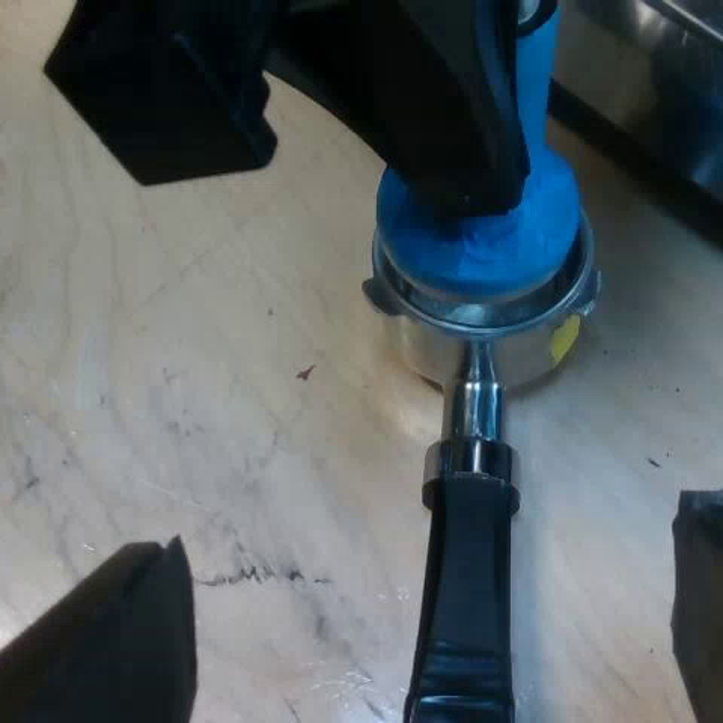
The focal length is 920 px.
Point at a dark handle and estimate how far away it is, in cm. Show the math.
Location: (463, 655)
Edge pixels: (423, 598), (509, 600)
Span in the image = √((509 − 423)² + (600 − 598)²) = 86 px
Physical span ≈ 2.1 cm
Depth = focal length × physical span / span in the image = 920 × 2.1 / 86 = 22.5 cm
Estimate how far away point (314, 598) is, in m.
0.248
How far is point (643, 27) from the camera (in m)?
0.260
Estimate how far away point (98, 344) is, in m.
0.280
